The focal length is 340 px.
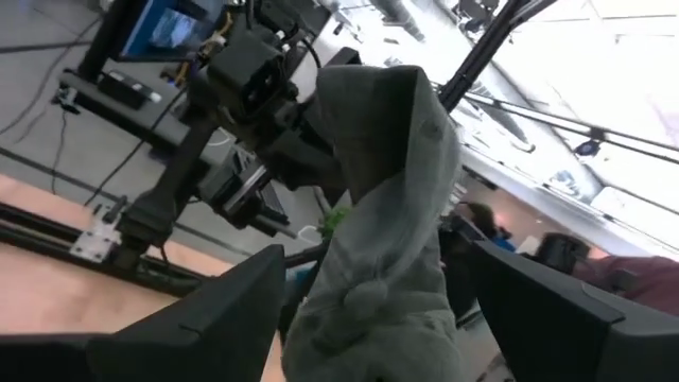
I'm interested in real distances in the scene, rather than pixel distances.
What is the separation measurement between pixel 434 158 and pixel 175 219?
0.615 metres

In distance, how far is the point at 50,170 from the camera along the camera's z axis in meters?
2.116

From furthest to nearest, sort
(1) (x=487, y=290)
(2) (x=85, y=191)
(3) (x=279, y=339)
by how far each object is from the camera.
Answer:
(2) (x=85, y=191)
(3) (x=279, y=339)
(1) (x=487, y=290)

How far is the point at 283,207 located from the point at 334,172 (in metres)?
0.952

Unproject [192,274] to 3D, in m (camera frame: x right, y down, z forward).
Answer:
(-0.324, 0.172, 0.742)

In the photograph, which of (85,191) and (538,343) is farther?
(85,191)

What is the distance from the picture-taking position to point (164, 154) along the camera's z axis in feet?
3.236

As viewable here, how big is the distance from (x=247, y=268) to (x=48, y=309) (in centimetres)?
61.0

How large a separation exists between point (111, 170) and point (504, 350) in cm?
300.1

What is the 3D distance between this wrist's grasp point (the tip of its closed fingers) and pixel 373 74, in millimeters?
83

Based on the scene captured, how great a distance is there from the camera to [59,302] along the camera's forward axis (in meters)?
0.525

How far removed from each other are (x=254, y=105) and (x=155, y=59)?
3.401 feet

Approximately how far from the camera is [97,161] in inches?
98.06

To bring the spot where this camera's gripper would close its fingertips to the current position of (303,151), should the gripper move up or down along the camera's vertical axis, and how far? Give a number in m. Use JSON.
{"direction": "up", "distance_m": 0.053}

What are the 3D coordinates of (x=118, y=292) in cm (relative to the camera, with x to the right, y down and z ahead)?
(-39.8, 17.4, 60.6)

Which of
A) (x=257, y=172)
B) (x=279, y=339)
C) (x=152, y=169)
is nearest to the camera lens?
(x=257, y=172)

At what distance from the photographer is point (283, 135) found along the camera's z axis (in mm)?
265

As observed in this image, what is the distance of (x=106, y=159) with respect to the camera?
2.596 meters

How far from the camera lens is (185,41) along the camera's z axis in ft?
4.048

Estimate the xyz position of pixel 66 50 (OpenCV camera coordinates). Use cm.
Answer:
(-308.9, -161.7, 380.9)

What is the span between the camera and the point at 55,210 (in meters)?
0.666

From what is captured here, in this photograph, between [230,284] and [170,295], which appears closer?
[230,284]

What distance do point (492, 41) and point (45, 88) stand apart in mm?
3610

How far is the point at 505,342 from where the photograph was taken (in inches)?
3.44

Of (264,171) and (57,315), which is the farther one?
(57,315)

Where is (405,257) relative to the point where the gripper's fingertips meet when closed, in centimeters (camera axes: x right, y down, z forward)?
(1.4, 0.5, 2.3)

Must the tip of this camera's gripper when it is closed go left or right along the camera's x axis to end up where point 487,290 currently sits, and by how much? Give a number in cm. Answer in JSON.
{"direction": "right", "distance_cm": 3.0}
